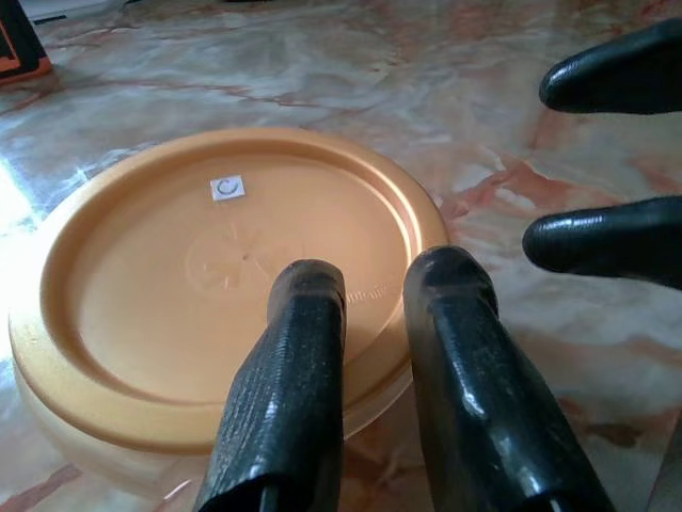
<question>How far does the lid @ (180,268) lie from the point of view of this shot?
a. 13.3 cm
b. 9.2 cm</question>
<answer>a</answer>
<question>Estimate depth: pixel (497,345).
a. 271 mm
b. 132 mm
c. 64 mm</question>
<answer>c</answer>
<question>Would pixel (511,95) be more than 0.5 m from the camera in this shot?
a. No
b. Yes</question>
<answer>a</answer>
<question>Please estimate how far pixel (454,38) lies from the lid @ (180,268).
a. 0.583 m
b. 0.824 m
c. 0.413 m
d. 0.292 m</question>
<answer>c</answer>
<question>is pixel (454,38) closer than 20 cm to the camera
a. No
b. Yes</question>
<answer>a</answer>
